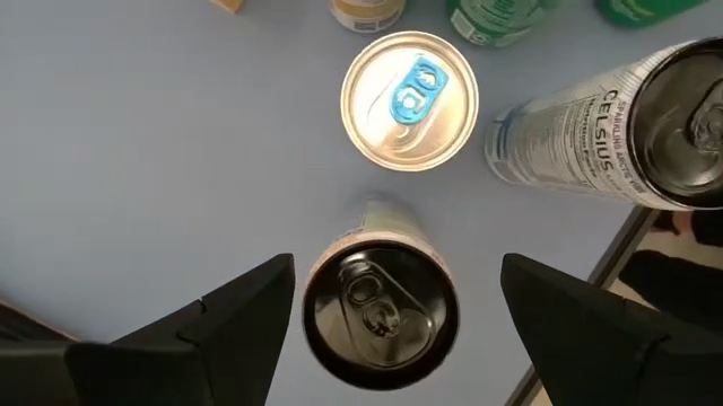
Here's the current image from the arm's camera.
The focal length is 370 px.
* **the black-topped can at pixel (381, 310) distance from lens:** 13.0 centimeters
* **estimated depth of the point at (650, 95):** 11.8 centimeters
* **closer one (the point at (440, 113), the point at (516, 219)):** the point at (440, 113)
